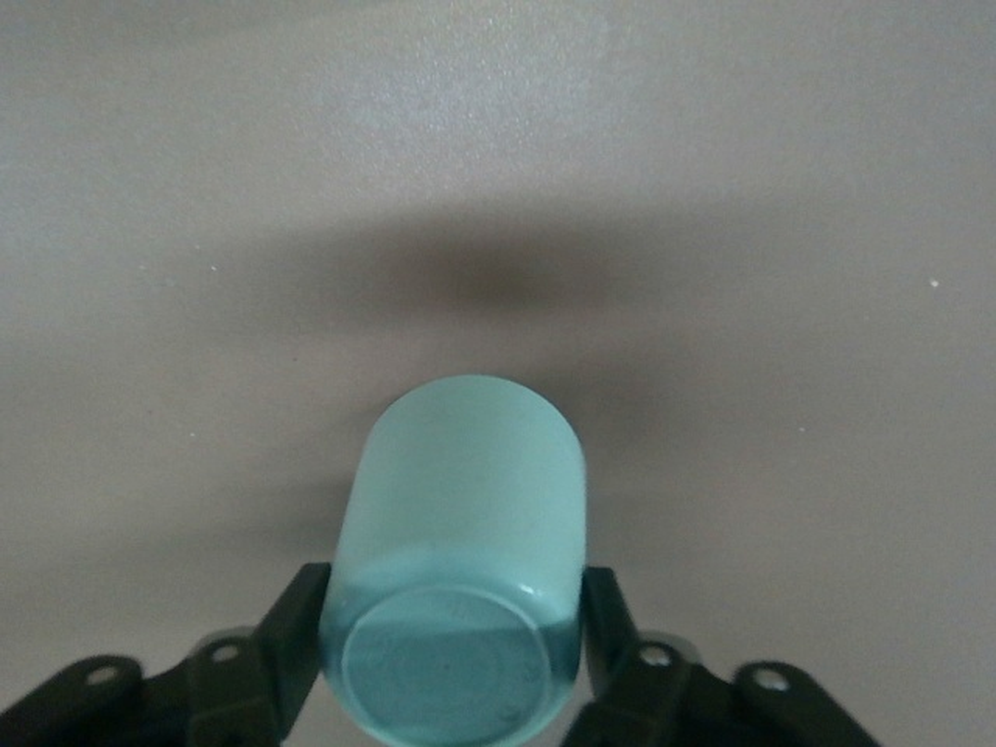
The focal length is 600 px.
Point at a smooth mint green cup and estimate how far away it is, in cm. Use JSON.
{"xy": [452, 626], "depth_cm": 12.4}
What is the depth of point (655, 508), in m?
0.206
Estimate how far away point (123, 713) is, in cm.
10.1
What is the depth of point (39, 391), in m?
0.194
